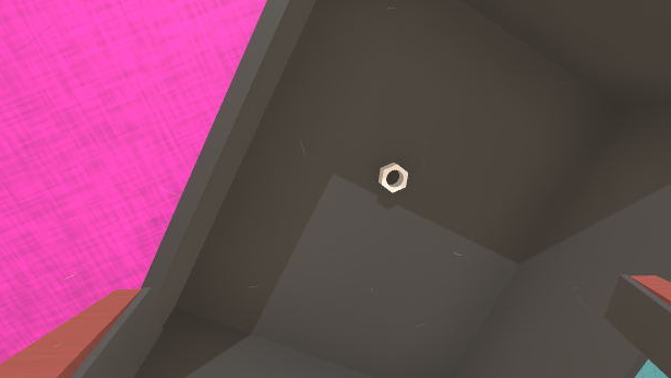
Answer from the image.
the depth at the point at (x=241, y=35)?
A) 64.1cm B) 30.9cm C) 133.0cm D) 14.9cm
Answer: D) 14.9cm
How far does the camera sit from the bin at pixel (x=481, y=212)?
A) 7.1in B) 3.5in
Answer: A) 7.1in
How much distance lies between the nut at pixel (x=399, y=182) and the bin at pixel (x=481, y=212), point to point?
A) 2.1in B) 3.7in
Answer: A) 2.1in
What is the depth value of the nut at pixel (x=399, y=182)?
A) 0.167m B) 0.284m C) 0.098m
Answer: A) 0.167m
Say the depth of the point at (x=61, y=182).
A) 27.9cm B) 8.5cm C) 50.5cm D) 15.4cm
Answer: D) 15.4cm
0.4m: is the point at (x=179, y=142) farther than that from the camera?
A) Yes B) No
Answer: B) No
